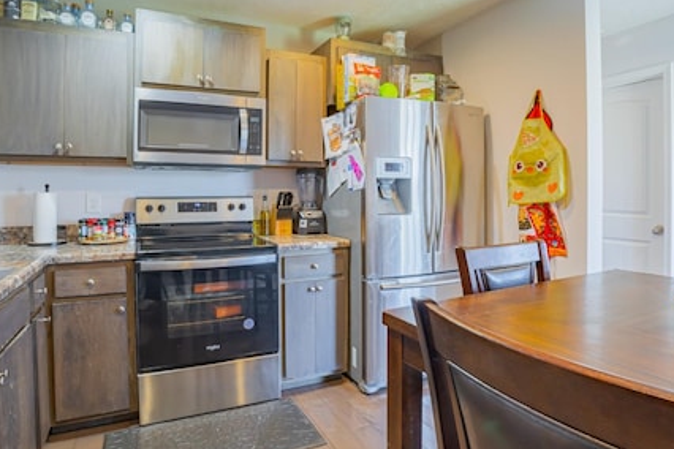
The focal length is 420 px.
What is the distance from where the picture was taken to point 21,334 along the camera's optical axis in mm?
1558

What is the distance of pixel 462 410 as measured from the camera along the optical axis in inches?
28.0

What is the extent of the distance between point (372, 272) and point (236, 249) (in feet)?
2.59

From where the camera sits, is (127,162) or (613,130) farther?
(613,130)

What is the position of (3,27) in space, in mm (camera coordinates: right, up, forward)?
(-1729, 1027, 2061)

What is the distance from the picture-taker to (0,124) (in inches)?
82.6

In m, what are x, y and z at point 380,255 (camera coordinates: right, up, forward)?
(0.25, -0.17, 2.46)

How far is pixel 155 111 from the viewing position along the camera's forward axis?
2.33 metres

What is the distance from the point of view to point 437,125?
2.57m

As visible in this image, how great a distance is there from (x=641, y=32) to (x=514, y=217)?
183 centimetres

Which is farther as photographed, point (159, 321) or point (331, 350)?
point (331, 350)

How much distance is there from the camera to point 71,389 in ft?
6.63

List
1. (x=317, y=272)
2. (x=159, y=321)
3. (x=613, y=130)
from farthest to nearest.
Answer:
(x=613, y=130)
(x=317, y=272)
(x=159, y=321)

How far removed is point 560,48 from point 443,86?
0.81 meters

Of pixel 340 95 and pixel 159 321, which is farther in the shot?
pixel 340 95

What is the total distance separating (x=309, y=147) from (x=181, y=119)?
83cm

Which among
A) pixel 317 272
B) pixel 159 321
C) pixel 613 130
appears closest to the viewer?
pixel 159 321

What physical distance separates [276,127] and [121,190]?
3.47ft

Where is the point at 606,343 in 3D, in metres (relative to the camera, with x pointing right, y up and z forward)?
(0.60, -0.26, 0.97)

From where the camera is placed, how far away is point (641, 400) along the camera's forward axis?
43cm

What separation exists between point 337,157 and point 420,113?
22.6 inches

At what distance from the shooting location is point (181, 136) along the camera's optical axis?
2.40 metres

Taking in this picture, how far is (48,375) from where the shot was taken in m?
1.95
